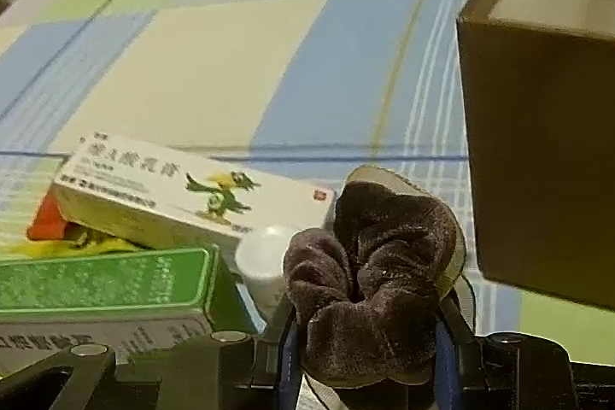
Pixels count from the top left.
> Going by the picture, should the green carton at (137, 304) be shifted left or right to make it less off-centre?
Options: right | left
right
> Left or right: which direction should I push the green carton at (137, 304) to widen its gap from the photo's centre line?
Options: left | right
left
